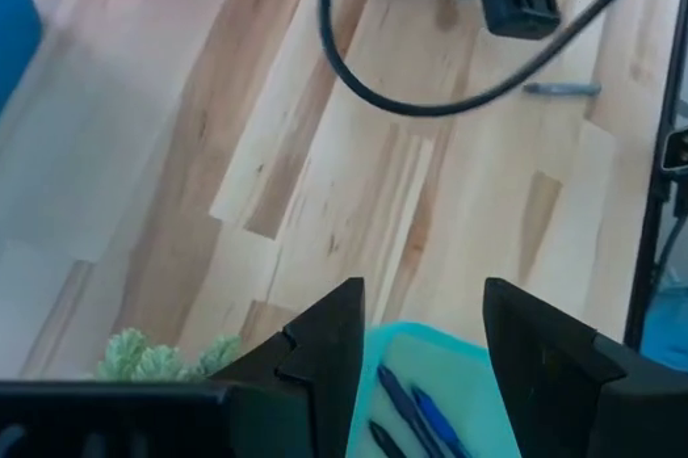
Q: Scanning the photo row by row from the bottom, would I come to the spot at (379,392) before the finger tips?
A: Yep.
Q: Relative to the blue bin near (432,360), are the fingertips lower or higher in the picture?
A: In the picture, the fingertips appear higher than the blue bin near (432,360).
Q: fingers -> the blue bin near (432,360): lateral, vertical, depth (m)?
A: 0.018 m to the right, 0.143 m down and 0.162 m forward, relative to the hand.
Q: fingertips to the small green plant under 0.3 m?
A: yep
